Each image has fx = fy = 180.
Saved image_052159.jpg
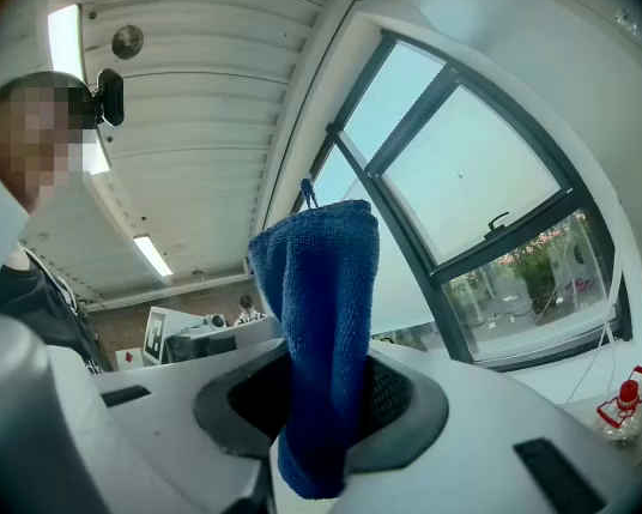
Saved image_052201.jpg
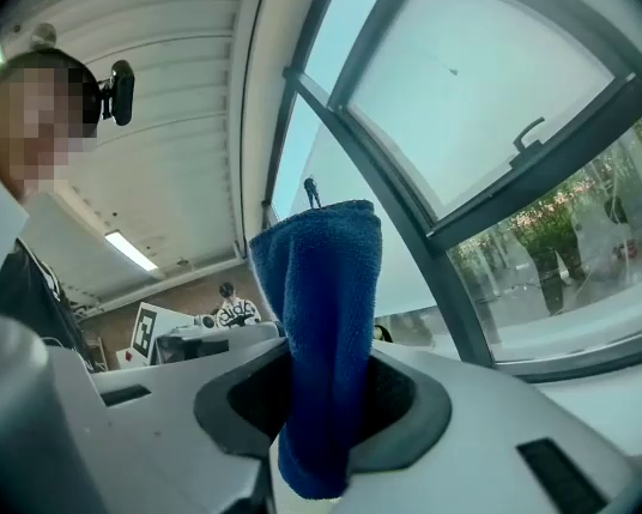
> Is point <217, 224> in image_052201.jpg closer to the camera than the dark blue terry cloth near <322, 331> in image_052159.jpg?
nope
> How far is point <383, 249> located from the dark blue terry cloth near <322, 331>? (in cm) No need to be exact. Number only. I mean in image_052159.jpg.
131
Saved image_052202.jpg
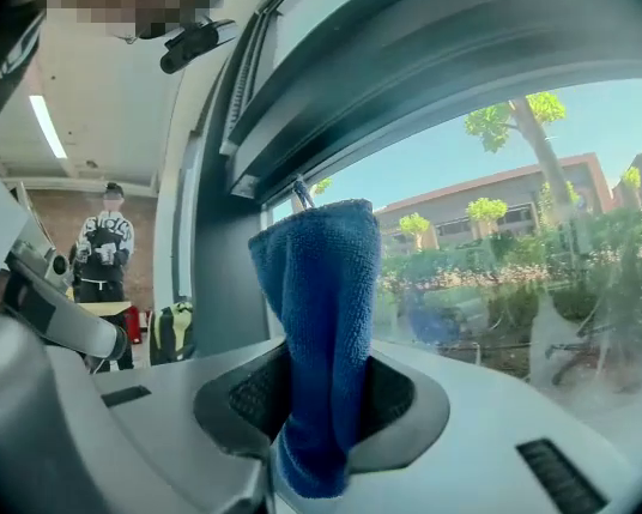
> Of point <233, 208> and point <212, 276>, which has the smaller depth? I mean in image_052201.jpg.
point <233, 208>
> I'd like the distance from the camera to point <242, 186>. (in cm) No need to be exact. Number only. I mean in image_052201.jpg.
200
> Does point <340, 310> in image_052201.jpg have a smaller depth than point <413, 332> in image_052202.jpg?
yep
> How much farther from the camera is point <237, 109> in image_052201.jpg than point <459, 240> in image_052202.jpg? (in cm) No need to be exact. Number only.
102
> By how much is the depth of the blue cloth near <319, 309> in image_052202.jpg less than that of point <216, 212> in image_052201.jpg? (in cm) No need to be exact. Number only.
245
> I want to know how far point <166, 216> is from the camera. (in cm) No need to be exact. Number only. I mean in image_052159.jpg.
195
